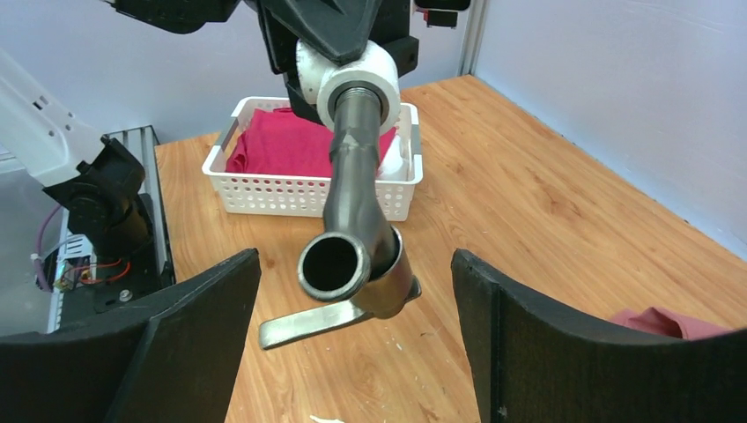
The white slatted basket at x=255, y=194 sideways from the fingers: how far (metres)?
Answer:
left 0.153m
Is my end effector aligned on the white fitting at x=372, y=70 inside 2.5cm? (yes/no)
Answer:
no
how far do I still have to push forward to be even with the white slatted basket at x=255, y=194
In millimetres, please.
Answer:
272mm
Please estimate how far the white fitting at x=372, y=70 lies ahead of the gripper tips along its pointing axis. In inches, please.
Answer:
2.6in
